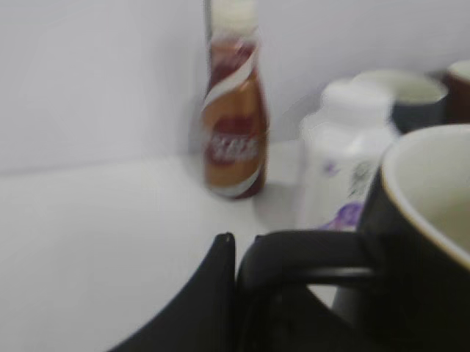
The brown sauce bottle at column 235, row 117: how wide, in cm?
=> ~4.9 centimetres
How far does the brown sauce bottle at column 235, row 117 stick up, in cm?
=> ~13.6 centimetres
